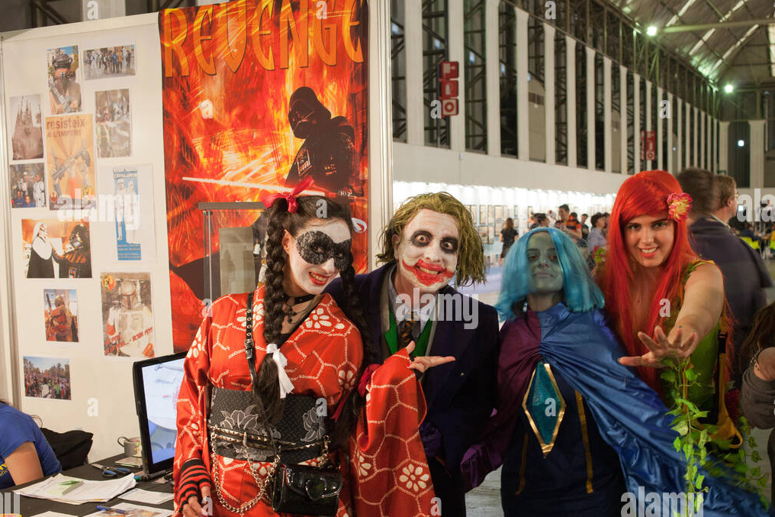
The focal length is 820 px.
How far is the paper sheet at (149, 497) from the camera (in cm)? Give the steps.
Endpoints: (124, 493), (171, 500)
Real size: about 17.1 cm
Apparent size = sqrt((171 - 124)^2 + (500 - 493)^2) = 48 px
Distance = focal length * real size / apparent size = 820 * 17.1 / 48 = 292.1 cm
